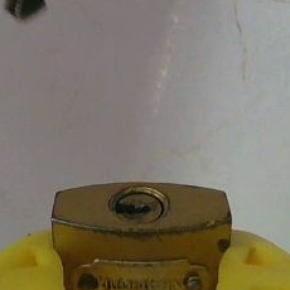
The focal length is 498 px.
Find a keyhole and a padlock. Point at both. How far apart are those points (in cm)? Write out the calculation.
Keyhole: at (135, 206), depth ≈ 8.4 cm
Padlock: at (138, 249), depth ≈ 7.8 cm
Gap across the image ≈ 0.5 cm
Depth gap = 8.4 - 7.8 = 0.6 cm
Distance = √(gap across the image² + depth gap²) = √(0.5² + 0.6²) = 0.8 cm
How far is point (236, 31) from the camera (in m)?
0.217
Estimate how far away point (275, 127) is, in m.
0.202
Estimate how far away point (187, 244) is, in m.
0.078
